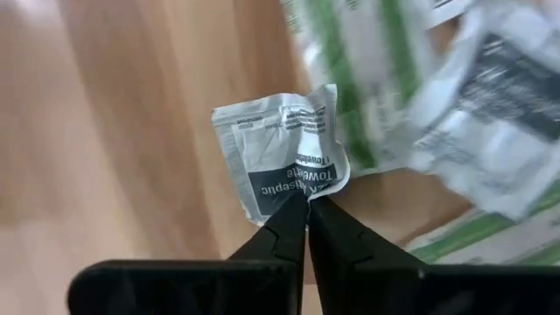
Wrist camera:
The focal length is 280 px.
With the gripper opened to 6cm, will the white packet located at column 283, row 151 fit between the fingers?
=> Yes.
